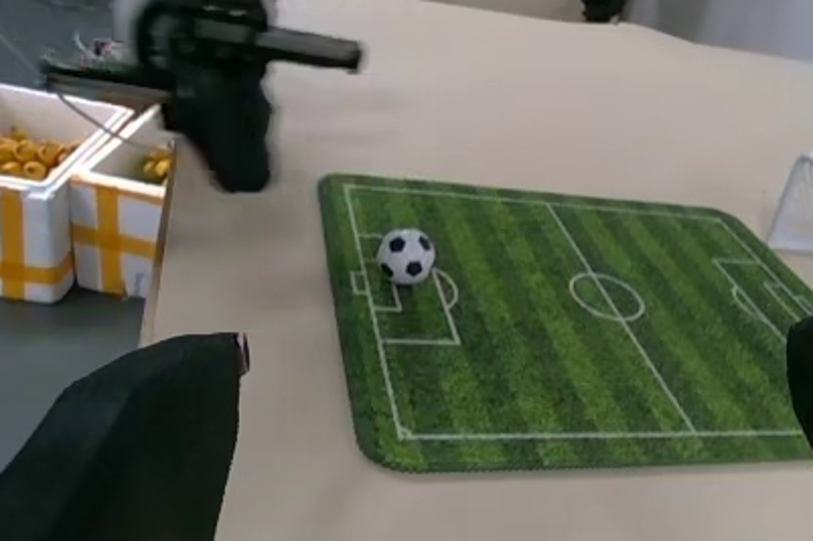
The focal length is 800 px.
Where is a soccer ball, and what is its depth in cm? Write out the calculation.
Location: (404, 254)
Endpoints: (378, 257), (434, 257)
Size in pixels = 434 - 378 = 56 px
Actual size ~ 2.2 cm
Depth = focal length * actual size / size in pixels = 800 * 2.2 / 56 = 31.4 cm
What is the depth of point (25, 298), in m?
1.43
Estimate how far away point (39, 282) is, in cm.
140.8
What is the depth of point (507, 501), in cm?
23.2
